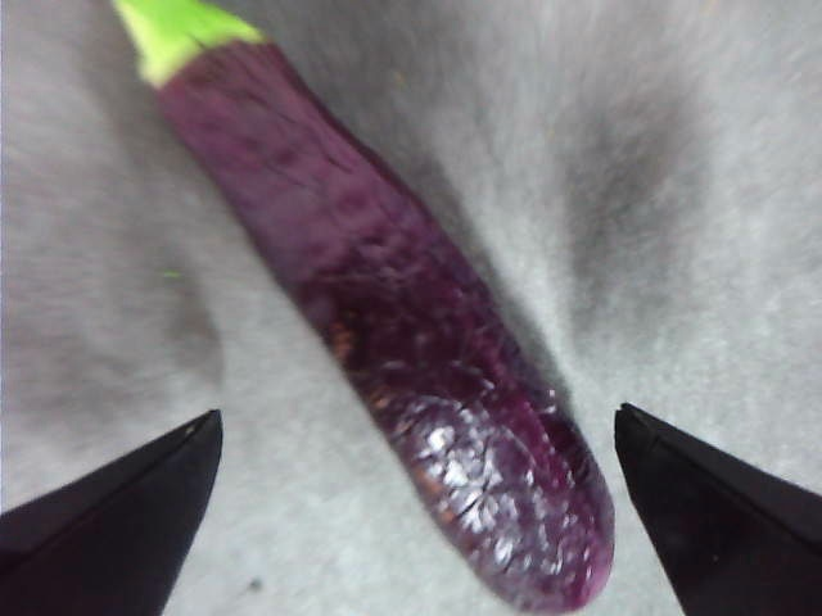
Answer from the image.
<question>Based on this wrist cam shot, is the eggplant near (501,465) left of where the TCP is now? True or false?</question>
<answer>false</answer>
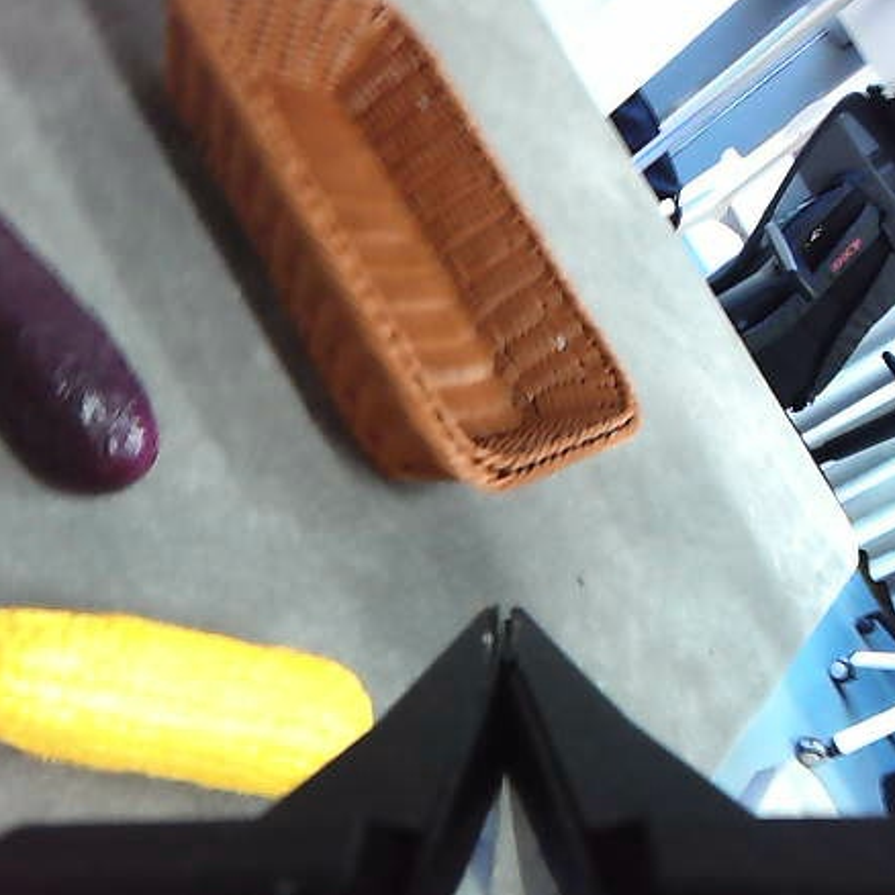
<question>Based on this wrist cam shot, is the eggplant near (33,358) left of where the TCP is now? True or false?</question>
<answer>true</answer>
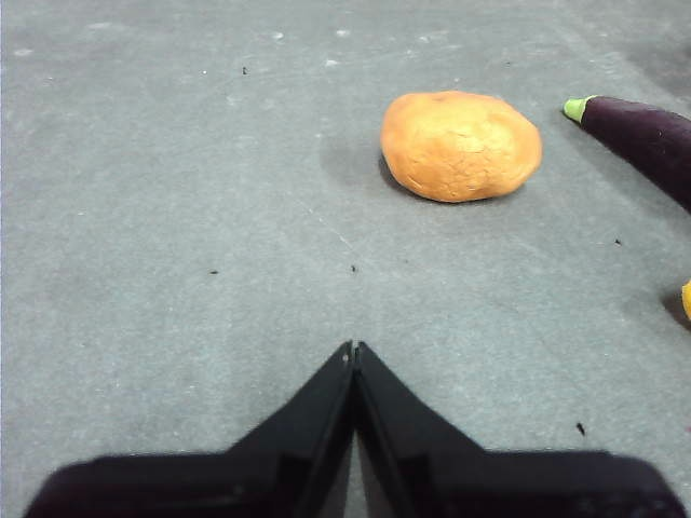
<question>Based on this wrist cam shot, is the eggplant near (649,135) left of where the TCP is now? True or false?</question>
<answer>false</answer>
